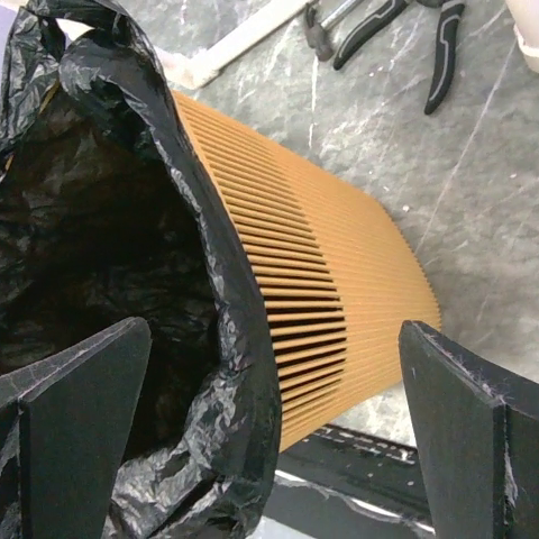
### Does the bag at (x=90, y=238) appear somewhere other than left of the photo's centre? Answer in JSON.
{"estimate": "no"}

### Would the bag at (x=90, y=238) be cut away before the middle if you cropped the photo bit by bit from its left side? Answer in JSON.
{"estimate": "yes"}

